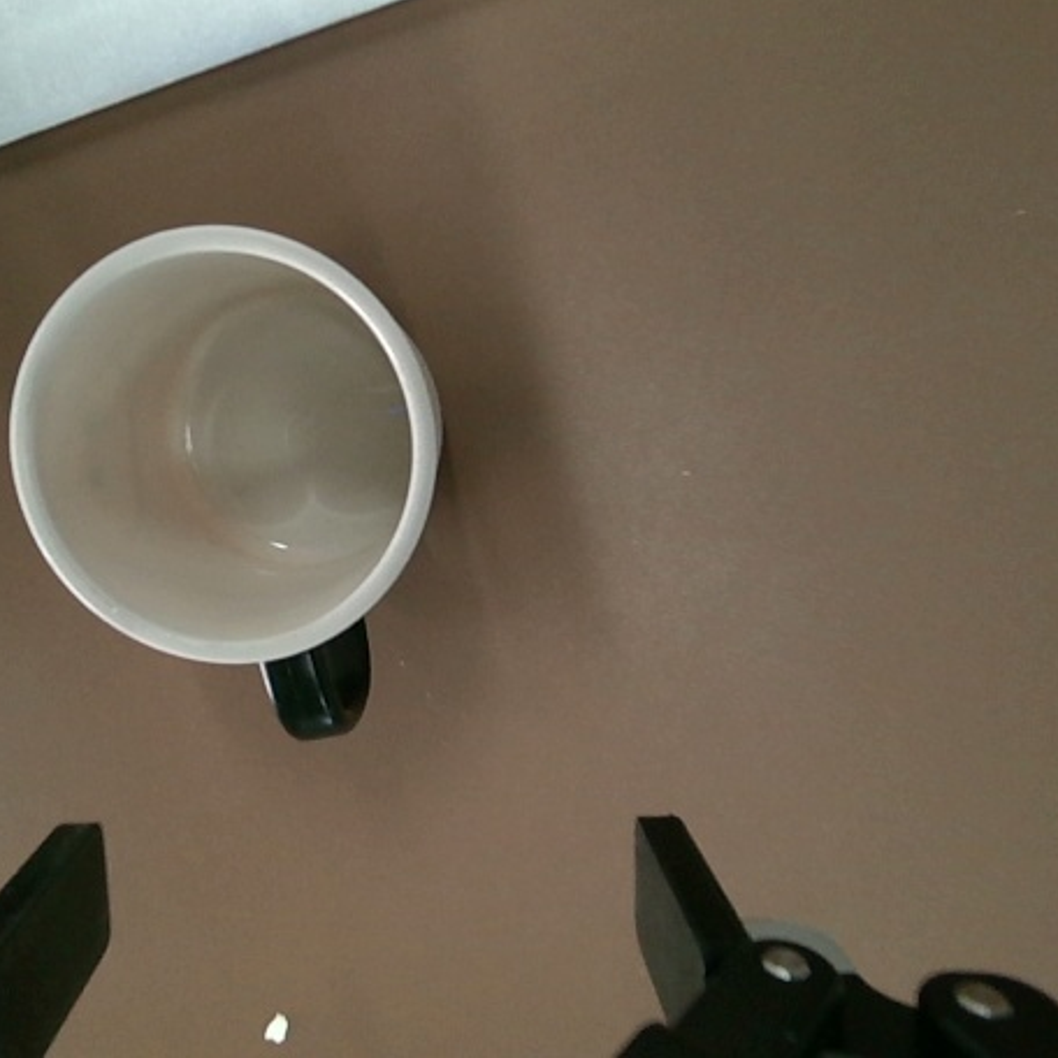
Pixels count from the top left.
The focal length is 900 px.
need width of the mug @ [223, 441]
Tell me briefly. That'd be about 0.098 metres.
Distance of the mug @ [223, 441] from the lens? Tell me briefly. Maybe 0.284 metres.
